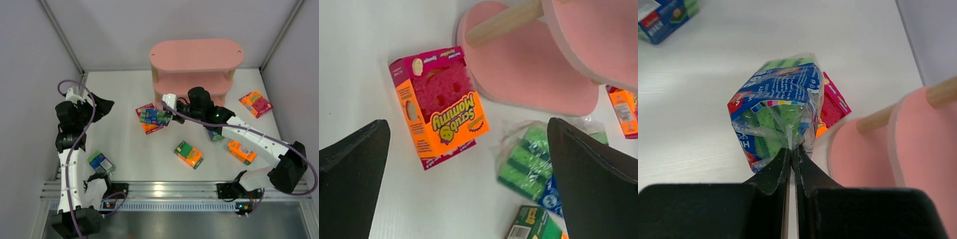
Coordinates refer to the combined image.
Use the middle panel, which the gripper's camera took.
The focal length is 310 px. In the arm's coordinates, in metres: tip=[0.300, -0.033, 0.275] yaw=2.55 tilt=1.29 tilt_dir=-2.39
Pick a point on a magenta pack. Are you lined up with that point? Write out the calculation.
Magenta pack: at (441, 105)
Where the gripper would land if lowered vertically: (323, 165)
Gap right in the image ~ 0.128 m
Gap up in the image ~ 0.082 m
Image right, in the arm's axes = (cos(yaw), sin(yaw)) = (cos(2.55), sin(2.55)) = (-0.830, 0.558)
Image up, in the arm's axes = (-sin(yaw), cos(yaw)) = (-0.558, -0.830)
Move = gap right * image right + gap up * image up = 0.128 * (-0.830, 0.558) + 0.082 * (-0.558, -0.830) = (-0.152, 0.003) m
Goal = tip + move = (0.300, -0.033) + (-0.152, 0.003) = (0.148, -0.030) m
Distance to move = sqrt((-0.152)**2 + 0.003**2) = 0.152 m
Lined up (within 0.02 m)? 0.152 >= 0.02, so no
